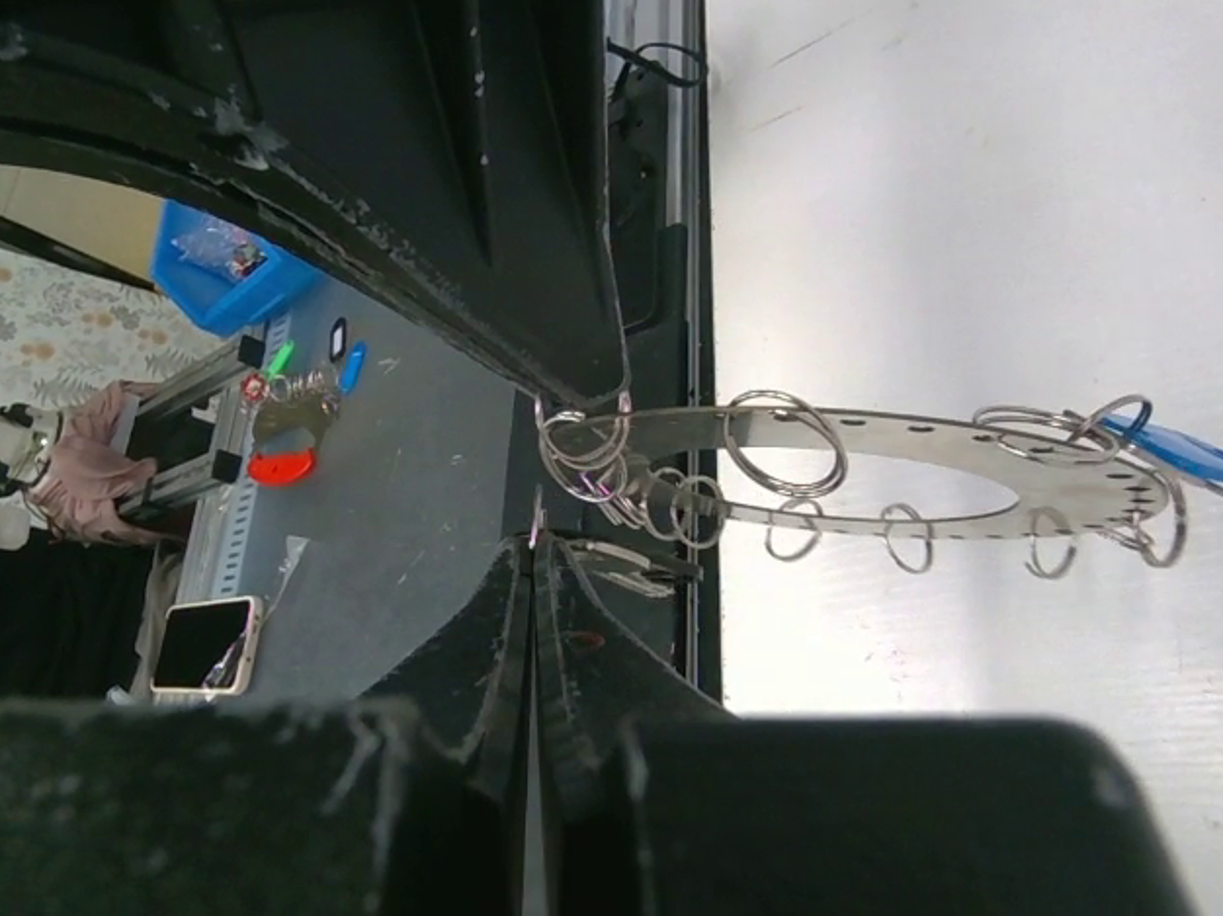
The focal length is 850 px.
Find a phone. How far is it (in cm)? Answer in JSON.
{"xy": [210, 637], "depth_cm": 72.8}
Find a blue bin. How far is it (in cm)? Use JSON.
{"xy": [221, 305], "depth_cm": 83.4}
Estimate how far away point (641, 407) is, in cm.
47.8
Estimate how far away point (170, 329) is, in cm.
254.6
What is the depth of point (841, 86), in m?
0.451
